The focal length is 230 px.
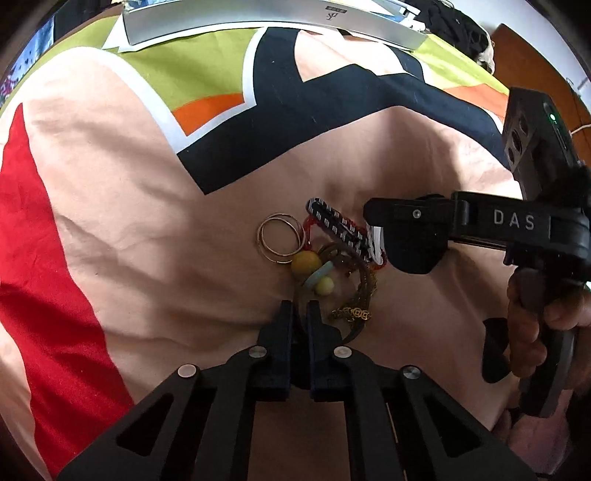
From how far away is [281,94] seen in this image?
0.134 meters

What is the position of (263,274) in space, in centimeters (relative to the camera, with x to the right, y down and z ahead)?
(-1.8, 1.4, 12.4)

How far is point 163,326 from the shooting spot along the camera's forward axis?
0.090m

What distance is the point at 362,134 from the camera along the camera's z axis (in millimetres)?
153

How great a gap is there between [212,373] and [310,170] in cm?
13.2

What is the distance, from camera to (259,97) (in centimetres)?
13.1

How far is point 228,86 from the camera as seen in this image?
0.122 metres

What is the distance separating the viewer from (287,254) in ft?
0.448

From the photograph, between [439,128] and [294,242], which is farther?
[439,128]

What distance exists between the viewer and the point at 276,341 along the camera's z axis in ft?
0.289

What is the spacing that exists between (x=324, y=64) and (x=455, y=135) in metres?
0.166

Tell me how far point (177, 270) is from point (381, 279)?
12.3cm

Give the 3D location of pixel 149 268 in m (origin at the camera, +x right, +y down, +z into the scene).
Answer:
(-0.077, 0.010, 0.100)

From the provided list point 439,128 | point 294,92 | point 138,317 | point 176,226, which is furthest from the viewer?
point 439,128

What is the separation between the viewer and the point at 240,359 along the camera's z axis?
2.89 inches

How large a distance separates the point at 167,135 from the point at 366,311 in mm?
166

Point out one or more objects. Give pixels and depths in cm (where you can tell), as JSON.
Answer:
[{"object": "white clip", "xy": [376, 236], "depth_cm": 14.4}, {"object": "striped black-and-white hair clip", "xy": [334, 221], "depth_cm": 14.6}, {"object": "long silver tray", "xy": [252, 10]}, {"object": "brown bracelet", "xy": [364, 285]}, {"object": "yellow bead", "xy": [306, 262], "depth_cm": 12.7}, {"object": "colourful bedspread", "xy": [110, 184], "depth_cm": 9.9}]

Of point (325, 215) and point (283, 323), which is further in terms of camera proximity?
point (325, 215)
